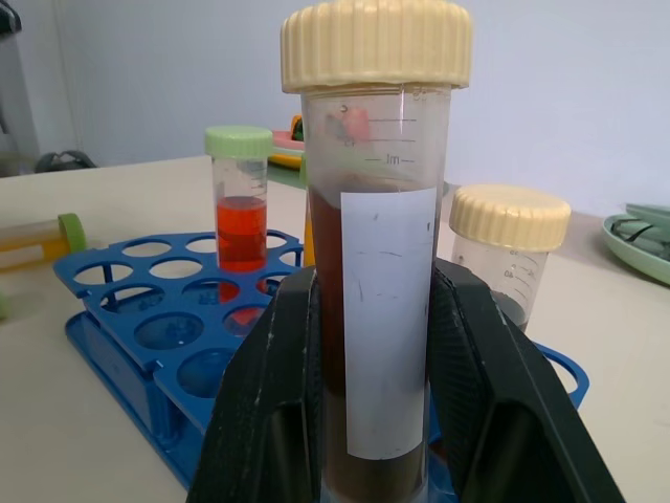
| sensor-to-point <330, 257> distance | 77 mm |
| point <416, 145> depth | 70 mm |
| depth reading for point <448, 65> | 66 mm |
| point <277, 260> camera distance | 239 mm |
| 3D distance between point <331, 346> and point <328, 434> | 23 mm |
| point <331, 346> range from camera | 83 mm |
